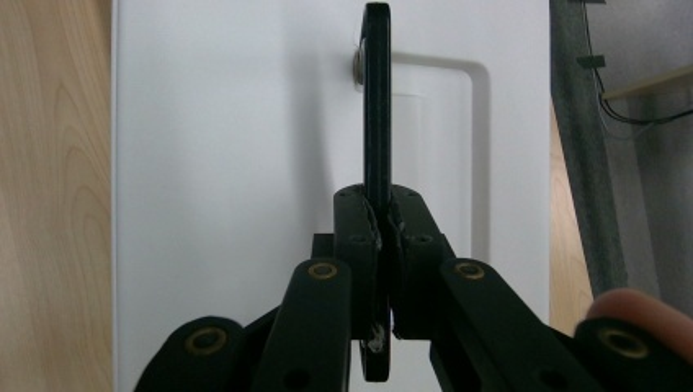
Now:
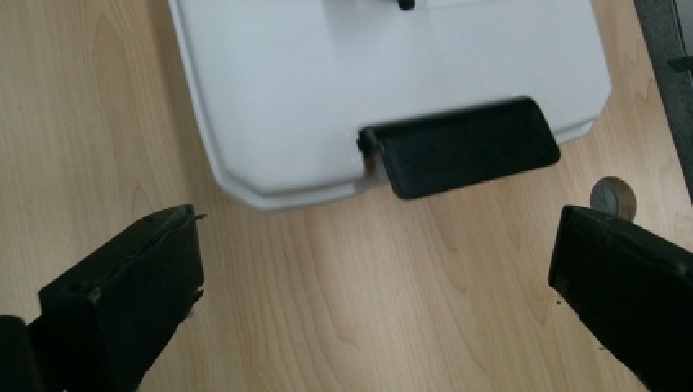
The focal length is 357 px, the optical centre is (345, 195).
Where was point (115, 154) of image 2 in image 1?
[35, 51]
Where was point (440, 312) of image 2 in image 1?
hidden
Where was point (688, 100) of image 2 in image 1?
[591, 94]
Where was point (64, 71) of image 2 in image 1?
out of view
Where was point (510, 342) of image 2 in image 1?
hidden
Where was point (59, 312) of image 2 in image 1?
on the gripper
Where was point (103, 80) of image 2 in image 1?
out of view
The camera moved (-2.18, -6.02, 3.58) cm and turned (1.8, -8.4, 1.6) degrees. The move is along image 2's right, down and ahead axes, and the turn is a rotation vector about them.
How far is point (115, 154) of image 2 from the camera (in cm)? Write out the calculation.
Same point in image 1: (35, 51)
Lens distortion: small
Without the rotation = (35, 51) rotated by (-1.8, 8.4, -1.6) degrees = (116, 85)
Parallax in y = 85 − 154 = -69 px
Pixels from centre = 85 − 195 = -110 px
Depth = (focal length × move down − pixels from centre × move ahead) / parallax = (357 × (-6.02) − (-110) × 3.58) / (-69) = (-2149.14 − (-393.8)) / (-69) = -1755.34 / (-69) = 25.4 cm
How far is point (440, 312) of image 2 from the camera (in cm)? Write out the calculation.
Same point in image 1: hidden, so can't triangulate
Depth ≈ 28.2 cm
